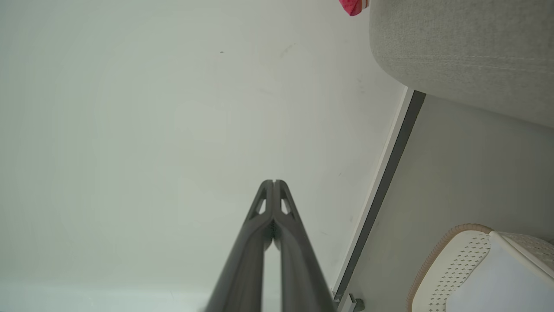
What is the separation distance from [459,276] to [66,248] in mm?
1262

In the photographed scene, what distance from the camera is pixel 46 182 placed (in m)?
0.651

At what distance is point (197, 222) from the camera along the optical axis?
78.9 cm

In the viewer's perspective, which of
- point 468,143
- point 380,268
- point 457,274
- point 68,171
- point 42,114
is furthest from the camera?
point 380,268

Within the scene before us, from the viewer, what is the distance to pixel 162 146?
2.090ft

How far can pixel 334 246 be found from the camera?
911 mm

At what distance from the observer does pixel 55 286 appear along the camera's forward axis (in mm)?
868

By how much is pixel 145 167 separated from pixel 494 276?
89.7cm

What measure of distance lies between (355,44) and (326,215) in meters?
0.571

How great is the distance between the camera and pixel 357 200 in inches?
31.38

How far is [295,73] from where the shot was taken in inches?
22.36

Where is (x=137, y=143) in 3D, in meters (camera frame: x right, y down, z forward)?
(-0.416, -0.086, 0.626)

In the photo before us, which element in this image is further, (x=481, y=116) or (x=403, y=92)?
(x=403, y=92)

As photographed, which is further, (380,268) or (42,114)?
(380,268)

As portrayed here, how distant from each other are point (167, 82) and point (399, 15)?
0.538 meters

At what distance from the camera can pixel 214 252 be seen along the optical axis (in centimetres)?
87.6

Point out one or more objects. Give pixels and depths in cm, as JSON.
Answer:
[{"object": "seat", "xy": [463, 48], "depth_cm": 17.4}]

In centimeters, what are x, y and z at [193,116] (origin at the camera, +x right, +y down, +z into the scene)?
(-23.8, -15.9, 60.4)
